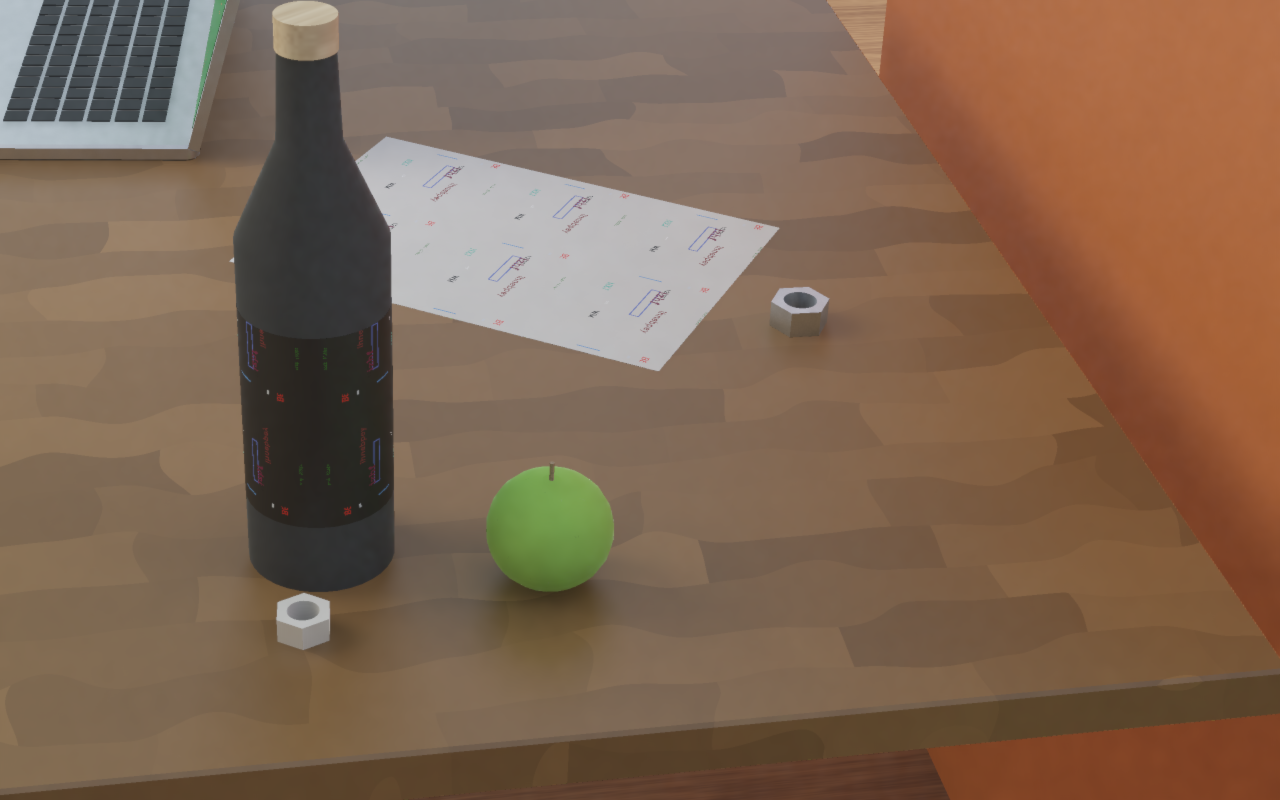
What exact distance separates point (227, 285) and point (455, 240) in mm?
155

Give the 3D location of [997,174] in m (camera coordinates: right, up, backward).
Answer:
(0.280, 0.177, -1.852)

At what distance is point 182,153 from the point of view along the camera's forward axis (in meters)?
1.622

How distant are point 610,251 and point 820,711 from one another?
0.478m

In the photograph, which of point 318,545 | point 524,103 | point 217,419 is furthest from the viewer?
point 524,103

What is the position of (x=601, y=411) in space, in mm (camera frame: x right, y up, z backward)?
(-22, -7, -1373)

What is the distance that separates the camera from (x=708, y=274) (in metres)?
1.521

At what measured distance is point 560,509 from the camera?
3.892ft

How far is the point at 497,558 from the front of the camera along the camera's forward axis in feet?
3.947

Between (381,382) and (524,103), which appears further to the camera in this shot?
(524,103)

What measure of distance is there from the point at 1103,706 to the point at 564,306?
0.459 m

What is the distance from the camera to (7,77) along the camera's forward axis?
170.2 cm

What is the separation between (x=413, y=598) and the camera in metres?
1.210

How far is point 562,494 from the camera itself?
46.92 inches

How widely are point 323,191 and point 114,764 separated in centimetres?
28.3

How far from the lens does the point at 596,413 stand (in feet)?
4.497

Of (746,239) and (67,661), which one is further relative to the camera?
(746,239)

